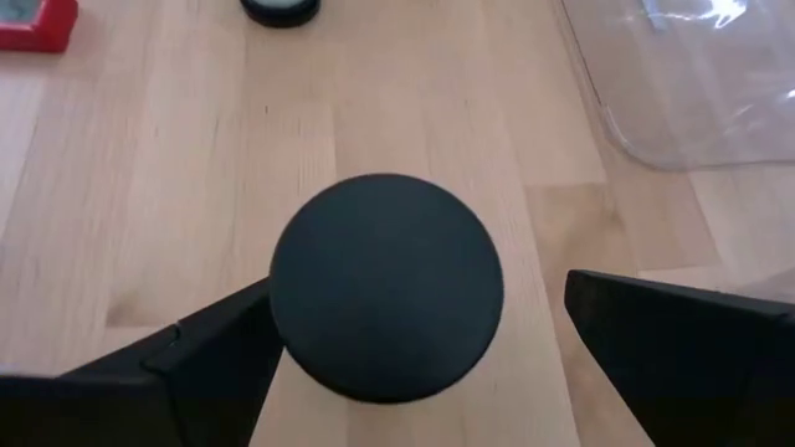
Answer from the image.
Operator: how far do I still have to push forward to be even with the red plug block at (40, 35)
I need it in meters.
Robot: 0.12 m
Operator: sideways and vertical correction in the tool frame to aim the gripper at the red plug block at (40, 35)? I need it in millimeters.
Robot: left 187 mm, then up 73 mm
